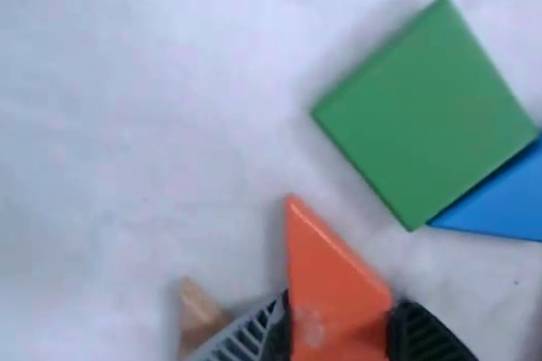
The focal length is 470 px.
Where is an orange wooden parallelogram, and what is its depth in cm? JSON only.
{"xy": [325, 254], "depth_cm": 10.7}
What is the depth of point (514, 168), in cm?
10.4
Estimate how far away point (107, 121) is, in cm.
10.5
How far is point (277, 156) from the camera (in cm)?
10.9
